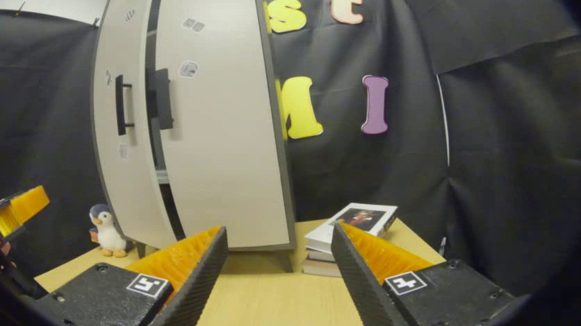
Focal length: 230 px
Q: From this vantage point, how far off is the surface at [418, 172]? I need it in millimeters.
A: Maybe 975 millimeters.
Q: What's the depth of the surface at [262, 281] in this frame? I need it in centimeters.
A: Close to 56.1 centimeters.
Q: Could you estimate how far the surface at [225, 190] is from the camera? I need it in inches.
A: Depth: 18.0 inches.
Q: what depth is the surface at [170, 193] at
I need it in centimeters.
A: 46.0 centimeters or so.
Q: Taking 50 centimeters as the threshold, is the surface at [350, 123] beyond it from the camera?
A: yep
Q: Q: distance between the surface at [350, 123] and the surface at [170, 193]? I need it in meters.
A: 0.755 meters or so.
